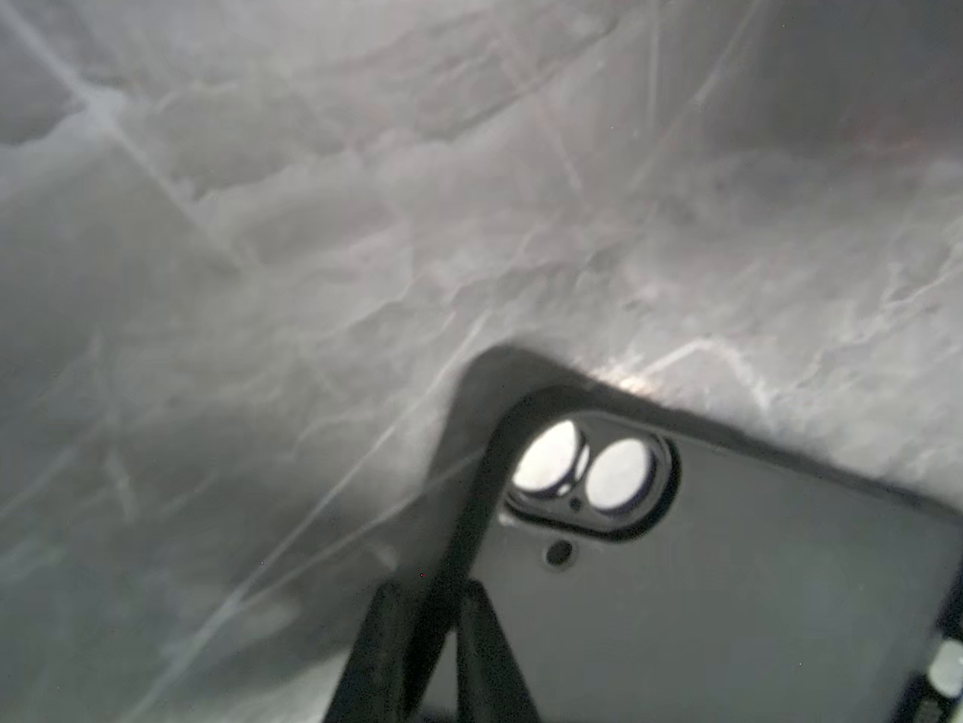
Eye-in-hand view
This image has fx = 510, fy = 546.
**Exercise: find the lateral displacement from the fingertips to the phone. Answer in cm.**
7.4 centimeters to the right, approximately.

**How far forward until the jaws are level with the phone? Answer in cm.**
Around 1.7 centimeters to go.

